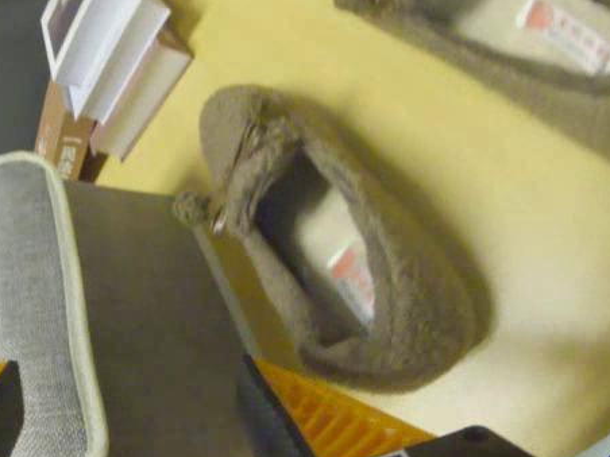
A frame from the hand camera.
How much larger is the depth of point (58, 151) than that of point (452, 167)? 26.0 centimeters
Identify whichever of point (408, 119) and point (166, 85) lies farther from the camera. Point (166, 85)
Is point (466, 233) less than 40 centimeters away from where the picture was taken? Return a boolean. True
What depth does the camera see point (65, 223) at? 21.8 centimeters
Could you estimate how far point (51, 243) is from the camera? 21.2 centimeters
